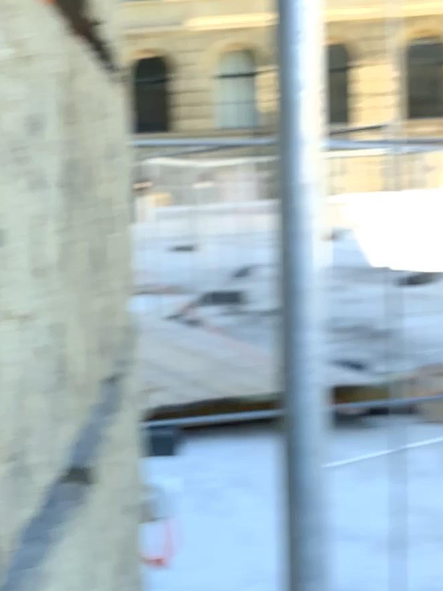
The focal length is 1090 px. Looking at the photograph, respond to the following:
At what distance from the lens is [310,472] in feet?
3.30

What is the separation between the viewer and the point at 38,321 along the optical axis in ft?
3.08

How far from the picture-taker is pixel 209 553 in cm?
493

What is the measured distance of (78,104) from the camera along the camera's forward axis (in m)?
1.32

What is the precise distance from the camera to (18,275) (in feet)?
2.77
